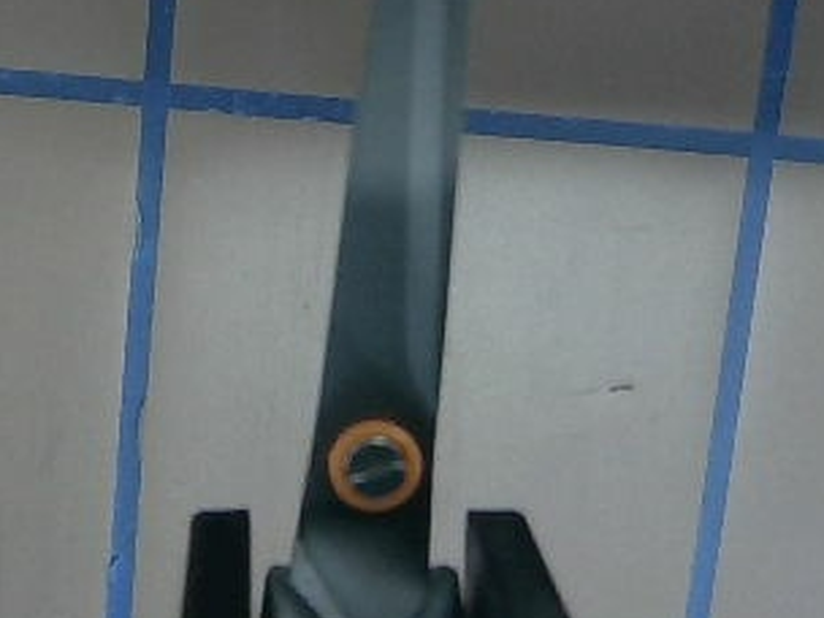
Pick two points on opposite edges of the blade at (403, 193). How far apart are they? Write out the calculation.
Actual size: about 1.2 cm
Endpoints: (349, 189), (454, 197)
Size in pixels = sqrt((454 - 349)^2 + (197 - 189)^2) = 105 px
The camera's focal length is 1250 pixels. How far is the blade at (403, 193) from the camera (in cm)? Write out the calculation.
Distance from the camera = focal length * actual size / size in pixels = 1250 * 1.2 / 105 = 14.3 cm
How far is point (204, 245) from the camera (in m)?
0.490
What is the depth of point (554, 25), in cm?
48.2
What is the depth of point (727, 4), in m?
0.483
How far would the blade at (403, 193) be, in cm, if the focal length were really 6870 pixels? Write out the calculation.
Distance from the camera = focal length * actual size / size in pixels = 6870 * 1.2 / 105 = 78.5 cm
